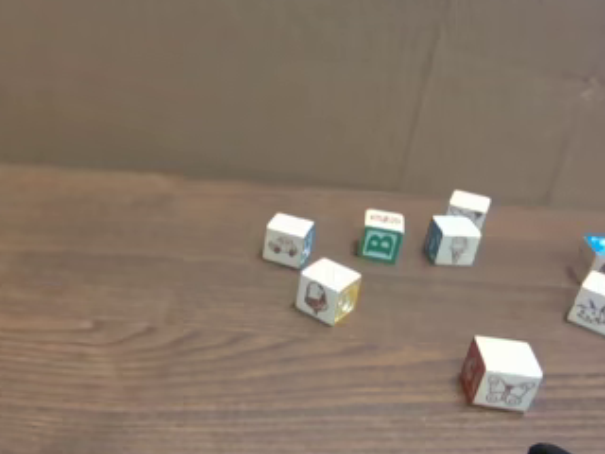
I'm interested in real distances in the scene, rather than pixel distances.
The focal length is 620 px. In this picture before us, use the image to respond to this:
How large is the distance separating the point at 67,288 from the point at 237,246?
14.3cm

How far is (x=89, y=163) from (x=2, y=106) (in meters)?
0.102

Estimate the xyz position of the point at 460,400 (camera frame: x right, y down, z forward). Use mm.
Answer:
(88, 100, 369)

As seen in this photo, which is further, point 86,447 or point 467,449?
point 467,449

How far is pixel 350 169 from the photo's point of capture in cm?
63.0

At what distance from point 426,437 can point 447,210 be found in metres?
0.309

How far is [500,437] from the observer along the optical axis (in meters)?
0.345

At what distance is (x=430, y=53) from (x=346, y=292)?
27.3 cm

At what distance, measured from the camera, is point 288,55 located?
0.574 metres

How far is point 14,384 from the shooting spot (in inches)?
12.42

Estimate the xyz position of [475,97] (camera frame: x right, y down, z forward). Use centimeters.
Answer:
(15.3, -11.7, 60.5)

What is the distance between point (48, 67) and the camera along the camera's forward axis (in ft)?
1.839

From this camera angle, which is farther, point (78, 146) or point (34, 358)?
point (78, 146)

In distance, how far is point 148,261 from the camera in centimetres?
45.3

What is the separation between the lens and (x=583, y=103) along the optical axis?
2.016 feet

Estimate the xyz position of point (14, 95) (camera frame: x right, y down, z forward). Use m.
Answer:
(-0.282, -0.131, 0.570)

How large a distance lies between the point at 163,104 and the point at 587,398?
41.8cm

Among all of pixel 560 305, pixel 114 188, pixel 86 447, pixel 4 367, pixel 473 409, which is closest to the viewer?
pixel 86 447

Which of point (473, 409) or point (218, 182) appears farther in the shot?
point (218, 182)

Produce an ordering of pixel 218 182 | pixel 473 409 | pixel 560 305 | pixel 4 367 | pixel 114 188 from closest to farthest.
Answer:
pixel 4 367
pixel 473 409
pixel 560 305
pixel 114 188
pixel 218 182

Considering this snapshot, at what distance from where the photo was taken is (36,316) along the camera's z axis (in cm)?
37.2

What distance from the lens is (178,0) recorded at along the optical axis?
545mm

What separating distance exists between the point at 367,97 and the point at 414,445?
0.355m
